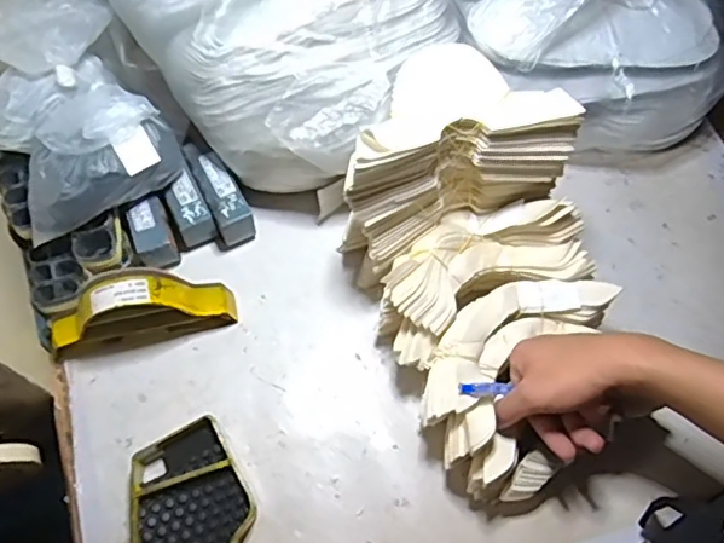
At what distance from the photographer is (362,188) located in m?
0.504

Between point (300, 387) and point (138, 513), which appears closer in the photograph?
point (138, 513)

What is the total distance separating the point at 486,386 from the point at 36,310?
41.1 centimetres

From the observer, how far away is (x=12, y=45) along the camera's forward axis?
590 millimetres

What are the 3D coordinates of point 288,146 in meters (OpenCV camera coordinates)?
(-0.063, -0.106, 0.578)

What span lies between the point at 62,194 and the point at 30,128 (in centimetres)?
7.4

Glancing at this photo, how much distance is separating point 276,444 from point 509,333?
0.228m

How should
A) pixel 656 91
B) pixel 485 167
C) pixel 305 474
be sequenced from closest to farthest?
1. pixel 485 167
2. pixel 305 474
3. pixel 656 91

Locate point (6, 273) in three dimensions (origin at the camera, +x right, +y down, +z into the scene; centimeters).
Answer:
(-31.3, 0.2, 59.7)

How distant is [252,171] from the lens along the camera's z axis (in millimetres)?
631

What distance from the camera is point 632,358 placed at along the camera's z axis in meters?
0.473

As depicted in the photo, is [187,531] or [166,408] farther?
[166,408]

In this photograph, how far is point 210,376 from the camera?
0.626 metres

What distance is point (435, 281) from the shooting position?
56.2 cm

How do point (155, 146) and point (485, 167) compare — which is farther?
point (155, 146)

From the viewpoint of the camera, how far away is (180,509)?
0.558 meters

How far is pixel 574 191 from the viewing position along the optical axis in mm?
727

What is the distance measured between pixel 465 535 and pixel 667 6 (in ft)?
1.740

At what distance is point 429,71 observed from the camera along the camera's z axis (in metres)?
0.540

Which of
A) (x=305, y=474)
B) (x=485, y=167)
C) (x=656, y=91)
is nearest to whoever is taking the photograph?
(x=485, y=167)

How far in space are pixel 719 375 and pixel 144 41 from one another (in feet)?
1.732

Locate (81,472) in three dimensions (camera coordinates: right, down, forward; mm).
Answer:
(-242, 173, 586)

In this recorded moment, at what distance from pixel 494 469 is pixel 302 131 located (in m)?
0.320
